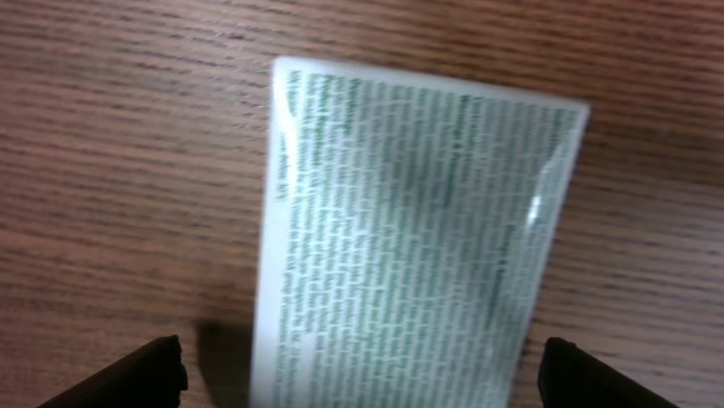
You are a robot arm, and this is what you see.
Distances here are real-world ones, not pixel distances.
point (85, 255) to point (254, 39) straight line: 2.8 inches
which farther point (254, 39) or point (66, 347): point (66, 347)
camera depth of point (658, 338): 4.1 inches
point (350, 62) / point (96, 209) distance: 2.9 inches
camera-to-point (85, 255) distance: 4.3 inches
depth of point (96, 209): 4.2 inches
